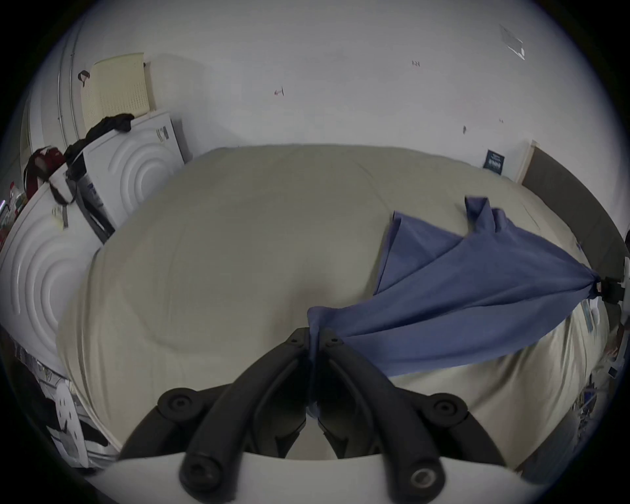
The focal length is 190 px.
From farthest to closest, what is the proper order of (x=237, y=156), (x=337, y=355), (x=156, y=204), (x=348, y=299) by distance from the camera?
(x=237, y=156)
(x=156, y=204)
(x=348, y=299)
(x=337, y=355)

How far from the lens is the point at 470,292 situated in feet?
0.671

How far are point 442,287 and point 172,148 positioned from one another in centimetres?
121.1

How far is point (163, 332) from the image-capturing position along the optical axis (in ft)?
0.638

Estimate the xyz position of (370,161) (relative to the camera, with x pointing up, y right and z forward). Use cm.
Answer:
(30.6, 18.6, 56.3)

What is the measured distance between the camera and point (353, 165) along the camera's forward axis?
53.7 cm

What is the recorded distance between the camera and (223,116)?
29.11 inches

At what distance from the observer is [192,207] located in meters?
0.402

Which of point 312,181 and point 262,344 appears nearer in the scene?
point 262,344

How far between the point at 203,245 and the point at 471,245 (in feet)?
1.625

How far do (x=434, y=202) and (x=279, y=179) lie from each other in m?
0.405

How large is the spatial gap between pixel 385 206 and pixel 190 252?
0.402 m

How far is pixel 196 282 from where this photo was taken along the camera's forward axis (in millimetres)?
254

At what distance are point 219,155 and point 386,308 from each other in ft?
2.917

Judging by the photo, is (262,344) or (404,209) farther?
(404,209)

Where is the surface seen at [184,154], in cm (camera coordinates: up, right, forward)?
(63.0, -83.6, 88.9)

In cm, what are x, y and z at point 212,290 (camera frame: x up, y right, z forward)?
(-5.5, -15.2, 24.5)

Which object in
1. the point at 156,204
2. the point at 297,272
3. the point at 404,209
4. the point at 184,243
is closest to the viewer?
the point at 297,272

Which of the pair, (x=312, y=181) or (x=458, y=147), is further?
(x=458, y=147)

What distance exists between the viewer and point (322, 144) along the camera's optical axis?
80.9 cm

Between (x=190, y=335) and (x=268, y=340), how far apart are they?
112 millimetres

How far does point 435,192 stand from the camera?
428 millimetres

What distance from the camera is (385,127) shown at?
73.9cm
